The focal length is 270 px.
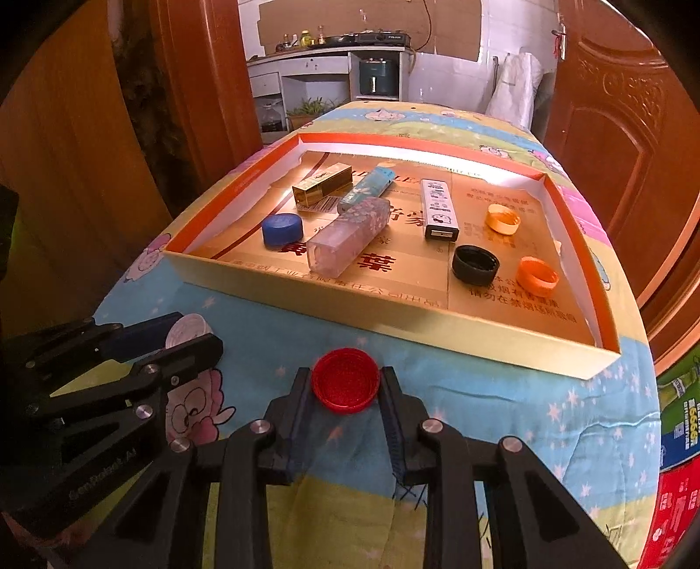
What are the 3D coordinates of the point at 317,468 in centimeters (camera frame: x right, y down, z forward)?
(-1.4, 7.4, 10.6)

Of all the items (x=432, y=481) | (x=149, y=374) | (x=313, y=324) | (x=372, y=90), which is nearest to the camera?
(x=432, y=481)

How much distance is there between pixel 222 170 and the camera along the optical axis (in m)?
0.317

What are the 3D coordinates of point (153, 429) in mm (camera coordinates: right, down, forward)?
(-66, 42, 67)

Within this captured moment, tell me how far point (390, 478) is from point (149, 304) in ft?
0.673

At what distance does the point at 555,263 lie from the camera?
167 mm

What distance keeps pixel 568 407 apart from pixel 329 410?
137mm

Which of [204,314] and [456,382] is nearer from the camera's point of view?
[456,382]

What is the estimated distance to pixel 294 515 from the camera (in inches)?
3.61

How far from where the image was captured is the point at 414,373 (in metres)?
0.131

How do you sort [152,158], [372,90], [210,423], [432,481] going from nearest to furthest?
[432,481]
[210,423]
[152,158]
[372,90]

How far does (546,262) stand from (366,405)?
17.8 cm

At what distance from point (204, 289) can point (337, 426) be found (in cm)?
13.3

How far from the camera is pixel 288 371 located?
0.445ft

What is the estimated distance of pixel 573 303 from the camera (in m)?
0.137

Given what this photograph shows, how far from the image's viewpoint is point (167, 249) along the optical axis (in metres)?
0.158

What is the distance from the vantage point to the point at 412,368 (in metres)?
0.132

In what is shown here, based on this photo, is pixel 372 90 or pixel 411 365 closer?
pixel 411 365

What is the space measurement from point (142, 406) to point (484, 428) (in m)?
0.148

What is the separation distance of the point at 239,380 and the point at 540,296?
189mm

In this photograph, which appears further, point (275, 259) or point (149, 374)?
point (275, 259)

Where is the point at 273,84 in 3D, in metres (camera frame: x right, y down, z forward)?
(-0.526, -1.576, 1.372)

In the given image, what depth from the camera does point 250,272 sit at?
136 mm
